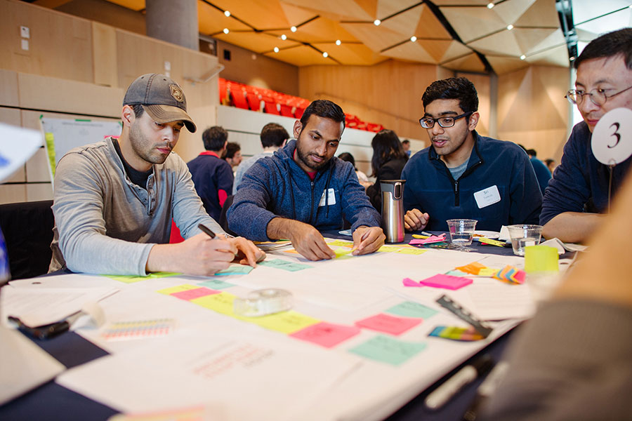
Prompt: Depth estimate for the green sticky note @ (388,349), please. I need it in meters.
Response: The camera is 0.695 m from the green sticky note @ (388,349).

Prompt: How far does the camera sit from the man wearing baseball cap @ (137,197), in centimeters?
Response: It's 160.1 cm away.

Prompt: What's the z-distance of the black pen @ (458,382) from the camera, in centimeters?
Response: The depth is 61.9 cm.

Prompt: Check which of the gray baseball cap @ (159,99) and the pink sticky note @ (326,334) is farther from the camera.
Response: The gray baseball cap is the more distant one.

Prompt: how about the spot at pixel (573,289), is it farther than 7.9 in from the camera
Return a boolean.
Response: True

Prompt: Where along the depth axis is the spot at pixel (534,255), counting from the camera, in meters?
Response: 1.106 m.

